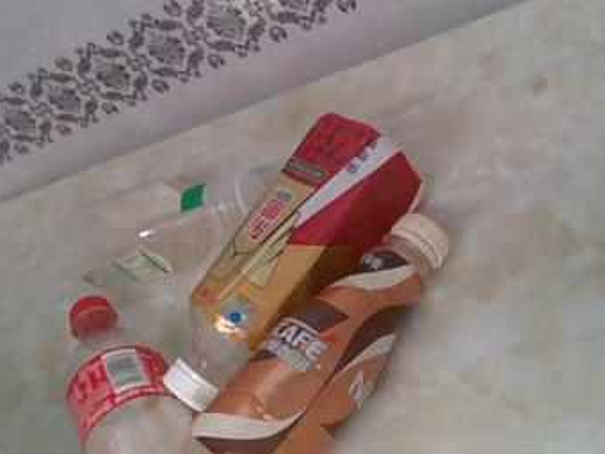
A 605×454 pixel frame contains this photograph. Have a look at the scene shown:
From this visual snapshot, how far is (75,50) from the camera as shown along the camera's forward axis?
1.889 ft

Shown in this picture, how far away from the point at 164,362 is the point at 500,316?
0.658ft

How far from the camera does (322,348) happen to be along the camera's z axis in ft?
1.093

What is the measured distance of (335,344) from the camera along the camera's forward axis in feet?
1.099

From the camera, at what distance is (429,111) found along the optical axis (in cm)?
46.4

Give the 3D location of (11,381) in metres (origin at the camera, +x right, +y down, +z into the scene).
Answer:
(-0.228, 0.121, 0.546)

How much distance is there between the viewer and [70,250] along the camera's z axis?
0.610 metres

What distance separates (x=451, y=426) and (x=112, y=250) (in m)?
0.276

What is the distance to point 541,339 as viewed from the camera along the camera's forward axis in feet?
1.090

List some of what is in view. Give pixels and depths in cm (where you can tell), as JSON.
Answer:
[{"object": "brown coffee bottle", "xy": [315, 380], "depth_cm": 32.7}, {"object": "green band", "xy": [193, 198]}]

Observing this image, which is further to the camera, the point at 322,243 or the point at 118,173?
the point at 118,173

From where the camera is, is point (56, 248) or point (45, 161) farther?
point (45, 161)

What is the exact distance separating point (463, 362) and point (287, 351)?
89 mm

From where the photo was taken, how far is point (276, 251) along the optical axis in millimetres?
374

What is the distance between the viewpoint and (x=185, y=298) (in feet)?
1.608

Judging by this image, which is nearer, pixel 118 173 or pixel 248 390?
pixel 248 390

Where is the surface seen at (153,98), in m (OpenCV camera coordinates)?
(-0.129, -0.111, 0.610)

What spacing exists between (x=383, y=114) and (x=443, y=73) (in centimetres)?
4.9
